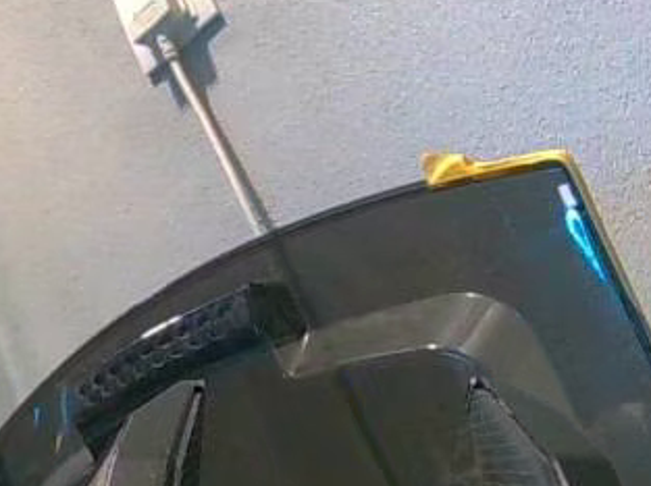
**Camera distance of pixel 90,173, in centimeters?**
74.2 cm

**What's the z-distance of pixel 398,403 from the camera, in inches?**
14.2 in

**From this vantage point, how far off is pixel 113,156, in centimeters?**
72.2 cm

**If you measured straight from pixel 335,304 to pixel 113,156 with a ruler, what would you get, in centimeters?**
40.9 cm

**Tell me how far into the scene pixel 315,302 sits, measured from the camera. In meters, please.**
0.378 m

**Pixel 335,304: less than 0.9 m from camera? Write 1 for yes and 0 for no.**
1

